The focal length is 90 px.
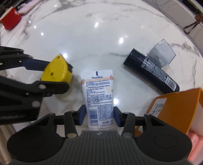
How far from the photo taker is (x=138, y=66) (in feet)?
0.523

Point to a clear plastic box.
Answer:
[161, 54]

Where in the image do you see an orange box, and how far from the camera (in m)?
(177, 105), 0.092 m

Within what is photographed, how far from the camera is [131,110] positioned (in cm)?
17.3

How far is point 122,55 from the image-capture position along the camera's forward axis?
19.6cm

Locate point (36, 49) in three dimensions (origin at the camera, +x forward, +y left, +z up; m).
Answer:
(0.199, 0.167, 0.094)

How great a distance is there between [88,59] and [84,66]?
0.057ft

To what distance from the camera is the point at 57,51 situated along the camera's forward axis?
0.196 m

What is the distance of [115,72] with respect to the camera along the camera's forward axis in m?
0.188

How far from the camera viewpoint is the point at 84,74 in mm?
135

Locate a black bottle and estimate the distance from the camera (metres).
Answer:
(152, 71), 0.156 metres

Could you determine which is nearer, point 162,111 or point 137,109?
point 162,111

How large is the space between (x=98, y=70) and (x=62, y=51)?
3.82 inches

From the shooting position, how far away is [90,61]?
19.2 cm

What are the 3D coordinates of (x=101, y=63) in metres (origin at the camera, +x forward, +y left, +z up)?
(0.191, -0.004, 0.044)

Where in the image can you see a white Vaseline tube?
[98, 96]

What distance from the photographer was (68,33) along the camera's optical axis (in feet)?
0.682

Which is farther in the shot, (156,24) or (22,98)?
(156,24)

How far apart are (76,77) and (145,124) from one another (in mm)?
152

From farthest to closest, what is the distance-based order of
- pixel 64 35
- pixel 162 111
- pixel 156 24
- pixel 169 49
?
1. pixel 156 24
2. pixel 64 35
3. pixel 169 49
4. pixel 162 111

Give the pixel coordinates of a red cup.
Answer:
[10, 19]

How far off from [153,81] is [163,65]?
0.042 m
